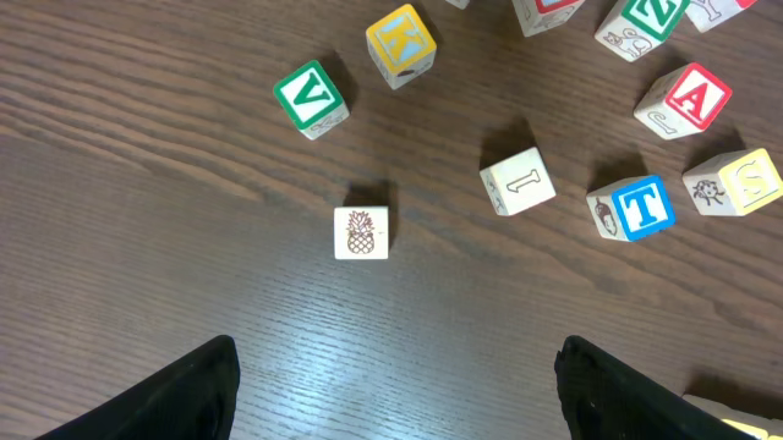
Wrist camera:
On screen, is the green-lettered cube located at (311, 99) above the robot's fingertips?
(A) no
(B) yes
(B) yes
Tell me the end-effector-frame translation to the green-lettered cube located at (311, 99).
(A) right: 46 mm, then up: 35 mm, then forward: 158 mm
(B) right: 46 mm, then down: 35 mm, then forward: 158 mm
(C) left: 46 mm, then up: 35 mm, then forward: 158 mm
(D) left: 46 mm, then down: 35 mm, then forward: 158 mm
(C) left: 46 mm, then up: 35 mm, then forward: 158 mm
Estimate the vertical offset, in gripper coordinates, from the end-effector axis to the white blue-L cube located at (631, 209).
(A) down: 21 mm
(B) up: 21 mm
(A) down: 21 mm
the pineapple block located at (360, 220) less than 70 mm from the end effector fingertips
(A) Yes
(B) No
(B) No
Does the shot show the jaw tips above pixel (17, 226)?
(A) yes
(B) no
(B) no
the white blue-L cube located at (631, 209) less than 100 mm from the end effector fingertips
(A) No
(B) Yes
(A) No
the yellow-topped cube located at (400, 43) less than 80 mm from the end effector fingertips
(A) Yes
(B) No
(B) No
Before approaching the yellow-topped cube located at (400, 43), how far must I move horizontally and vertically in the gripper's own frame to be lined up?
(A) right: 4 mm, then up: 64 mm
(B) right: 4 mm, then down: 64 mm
(A) right: 4 mm, then up: 64 mm
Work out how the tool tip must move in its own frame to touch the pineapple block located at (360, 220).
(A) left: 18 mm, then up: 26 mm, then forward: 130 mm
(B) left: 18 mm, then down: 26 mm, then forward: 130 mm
(B) left: 18 mm, then down: 26 mm, then forward: 130 mm
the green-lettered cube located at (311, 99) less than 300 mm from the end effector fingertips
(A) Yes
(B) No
(A) Yes
